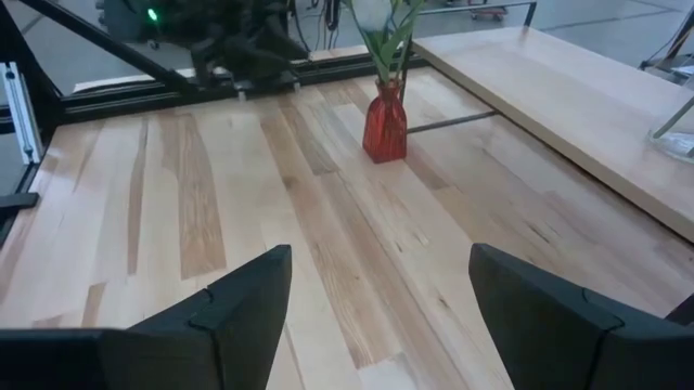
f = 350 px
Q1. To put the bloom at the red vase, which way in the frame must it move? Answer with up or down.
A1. down

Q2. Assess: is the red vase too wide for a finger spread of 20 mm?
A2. yes

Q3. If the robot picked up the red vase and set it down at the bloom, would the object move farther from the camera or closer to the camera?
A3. closer

